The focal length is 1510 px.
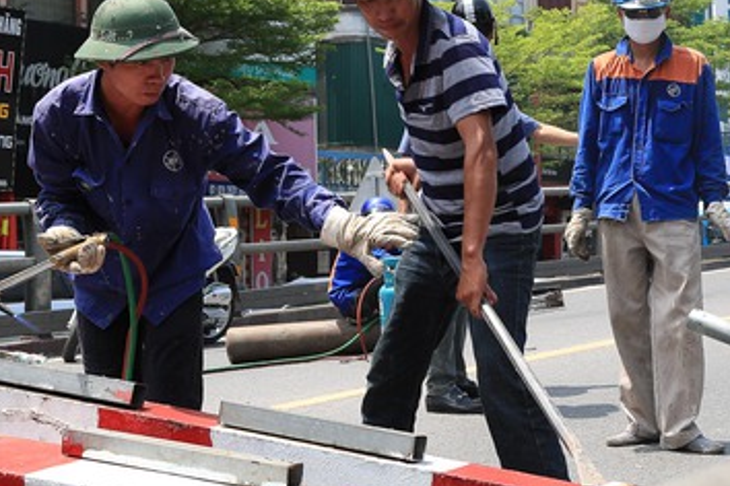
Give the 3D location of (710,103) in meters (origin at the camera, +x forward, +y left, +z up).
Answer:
(6.44, -1.48, 0.60)

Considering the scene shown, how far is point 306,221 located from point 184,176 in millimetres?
429

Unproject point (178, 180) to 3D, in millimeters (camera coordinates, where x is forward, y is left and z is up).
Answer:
(4590, 566, 191)

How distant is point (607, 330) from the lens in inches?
453

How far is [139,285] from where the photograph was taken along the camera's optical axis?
450cm

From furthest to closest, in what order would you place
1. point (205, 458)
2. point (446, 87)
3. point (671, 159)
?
point (671, 159) → point (446, 87) → point (205, 458)

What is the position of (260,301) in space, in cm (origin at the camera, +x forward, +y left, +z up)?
(1420, 97, -55)

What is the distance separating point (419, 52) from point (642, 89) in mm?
2273

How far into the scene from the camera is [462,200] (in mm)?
4564

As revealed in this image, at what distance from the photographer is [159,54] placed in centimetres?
435

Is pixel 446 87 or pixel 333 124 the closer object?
pixel 446 87

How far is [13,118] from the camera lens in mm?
25185

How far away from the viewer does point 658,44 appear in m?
6.48

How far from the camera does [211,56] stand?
26.9 metres

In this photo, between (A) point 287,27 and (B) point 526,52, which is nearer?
(A) point 287,27

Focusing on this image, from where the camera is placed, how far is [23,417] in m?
3.74

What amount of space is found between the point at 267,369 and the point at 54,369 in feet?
19.9

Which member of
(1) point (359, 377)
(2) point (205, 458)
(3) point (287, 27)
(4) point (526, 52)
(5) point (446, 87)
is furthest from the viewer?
(4) point (526, 52)

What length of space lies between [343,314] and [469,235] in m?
5.50

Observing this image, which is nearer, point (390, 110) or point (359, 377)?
point (359, 377)

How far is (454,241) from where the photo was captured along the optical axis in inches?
182

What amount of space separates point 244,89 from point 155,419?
23.4 m

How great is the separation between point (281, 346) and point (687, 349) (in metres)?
4.02
